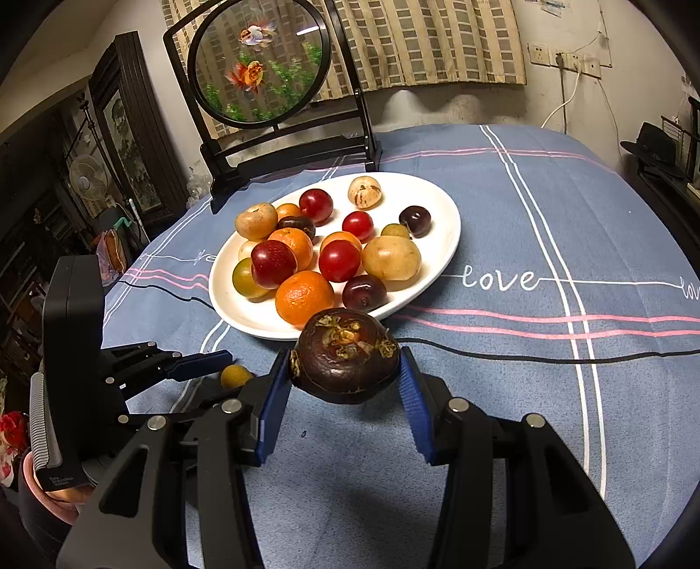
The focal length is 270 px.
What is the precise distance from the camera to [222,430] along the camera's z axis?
0.205ft

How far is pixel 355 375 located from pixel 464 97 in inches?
42.79

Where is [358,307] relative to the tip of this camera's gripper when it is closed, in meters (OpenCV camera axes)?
(0.008, -0.022, 0.061)

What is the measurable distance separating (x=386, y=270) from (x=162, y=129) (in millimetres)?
1720

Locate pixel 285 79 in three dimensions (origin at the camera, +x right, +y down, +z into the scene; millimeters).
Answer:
(-109, -368, 367)

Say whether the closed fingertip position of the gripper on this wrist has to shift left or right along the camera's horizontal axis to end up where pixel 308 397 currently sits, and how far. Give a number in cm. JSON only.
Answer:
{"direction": "left", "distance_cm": 2.8}

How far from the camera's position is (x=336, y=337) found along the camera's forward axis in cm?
11.0

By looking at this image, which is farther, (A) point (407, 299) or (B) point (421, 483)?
(A) point (407, 299)

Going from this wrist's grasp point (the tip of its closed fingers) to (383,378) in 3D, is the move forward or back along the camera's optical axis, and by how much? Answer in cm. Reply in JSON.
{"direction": "back", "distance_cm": 2.5}

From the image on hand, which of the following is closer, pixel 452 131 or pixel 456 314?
pixel 456 314

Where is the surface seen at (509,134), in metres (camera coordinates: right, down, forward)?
(0.310, -0.290, 0.385)

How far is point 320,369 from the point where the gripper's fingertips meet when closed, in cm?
2.8

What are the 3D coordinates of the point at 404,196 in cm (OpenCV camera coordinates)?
(6.7, -10.3, 29.4)

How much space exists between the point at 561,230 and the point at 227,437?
29.9 centimetres

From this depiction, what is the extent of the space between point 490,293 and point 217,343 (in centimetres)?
24.2

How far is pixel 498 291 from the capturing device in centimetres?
18.5

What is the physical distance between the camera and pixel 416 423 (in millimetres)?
81

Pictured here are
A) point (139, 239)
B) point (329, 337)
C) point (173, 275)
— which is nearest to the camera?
point (329, 337)

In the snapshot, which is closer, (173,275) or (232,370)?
(232,370)

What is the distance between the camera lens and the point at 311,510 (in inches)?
4.45

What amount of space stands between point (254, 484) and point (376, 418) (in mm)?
92

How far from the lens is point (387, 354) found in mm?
109

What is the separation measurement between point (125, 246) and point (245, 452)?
2141mm

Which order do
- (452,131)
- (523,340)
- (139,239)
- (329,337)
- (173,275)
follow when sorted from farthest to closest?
(139,239) → (452,131) → (173,275) → (523,340) → (329,337)

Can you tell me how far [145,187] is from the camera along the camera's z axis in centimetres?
129.2

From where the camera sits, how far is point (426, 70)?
2.217 feet

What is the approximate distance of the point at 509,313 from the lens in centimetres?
16.8
